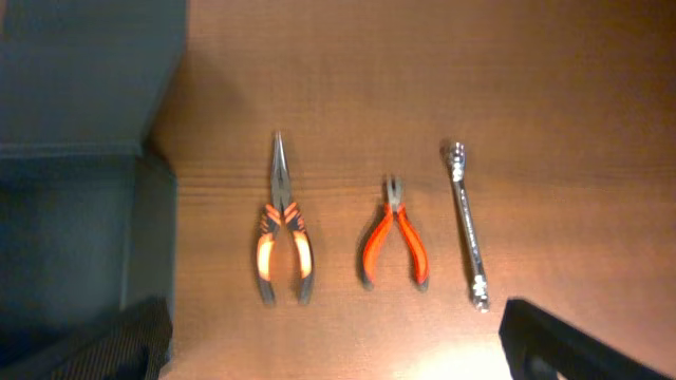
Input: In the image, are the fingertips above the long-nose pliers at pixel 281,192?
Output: no
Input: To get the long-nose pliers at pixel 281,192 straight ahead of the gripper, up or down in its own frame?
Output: down
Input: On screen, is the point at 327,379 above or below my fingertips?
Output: below
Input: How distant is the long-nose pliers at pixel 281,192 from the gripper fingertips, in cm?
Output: 25.5
